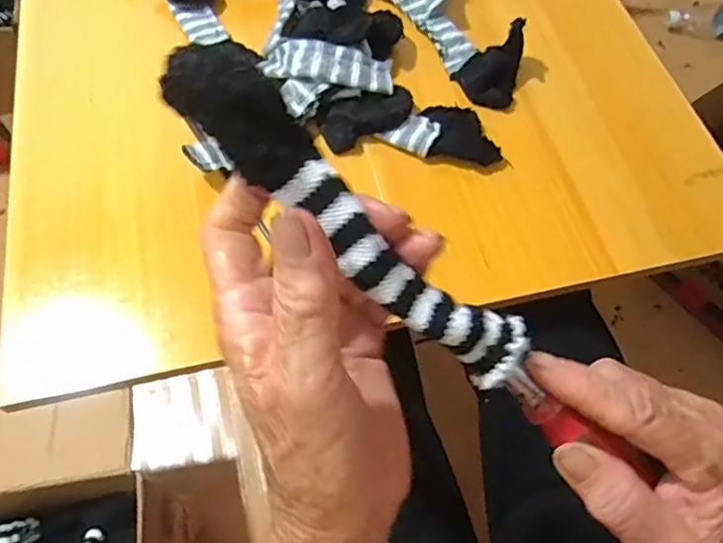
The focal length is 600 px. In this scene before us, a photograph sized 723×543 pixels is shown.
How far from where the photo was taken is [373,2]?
60.4cm

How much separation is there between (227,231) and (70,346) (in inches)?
10.79

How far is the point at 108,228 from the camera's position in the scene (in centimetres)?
48.2

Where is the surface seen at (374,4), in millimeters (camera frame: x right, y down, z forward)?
(13, -268, 603)

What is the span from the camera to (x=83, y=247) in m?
0.474

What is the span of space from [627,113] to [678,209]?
10.5 centimetres

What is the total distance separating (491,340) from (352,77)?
347 millimetres

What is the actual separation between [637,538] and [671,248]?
299 millimetres

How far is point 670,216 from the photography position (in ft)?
1.614

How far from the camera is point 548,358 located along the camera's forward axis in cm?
24.8

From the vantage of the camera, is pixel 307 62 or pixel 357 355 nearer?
pixel 357 355

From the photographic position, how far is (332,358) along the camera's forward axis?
0.633 feet

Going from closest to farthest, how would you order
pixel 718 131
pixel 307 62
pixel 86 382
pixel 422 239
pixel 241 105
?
pixel 241 105 < pixel 422 239 < pixel 86 382 < pixel 307 62 < pixel 718 131

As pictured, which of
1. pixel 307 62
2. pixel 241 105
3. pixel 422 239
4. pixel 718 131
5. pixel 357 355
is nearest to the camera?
pixel 241 105

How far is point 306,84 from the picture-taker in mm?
515

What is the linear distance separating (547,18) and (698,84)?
0.923 meters

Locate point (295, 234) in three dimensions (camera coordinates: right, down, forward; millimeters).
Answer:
(-20, -11, 185)

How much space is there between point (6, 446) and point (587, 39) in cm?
74.2

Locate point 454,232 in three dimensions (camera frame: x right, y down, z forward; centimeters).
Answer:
(7.4, -3.1, 48.3)

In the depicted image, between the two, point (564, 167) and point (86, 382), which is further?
point (564, 167)

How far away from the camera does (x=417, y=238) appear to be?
8.81 inches

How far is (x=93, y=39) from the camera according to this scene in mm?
587

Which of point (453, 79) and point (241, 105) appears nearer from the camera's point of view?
point (241, 105)
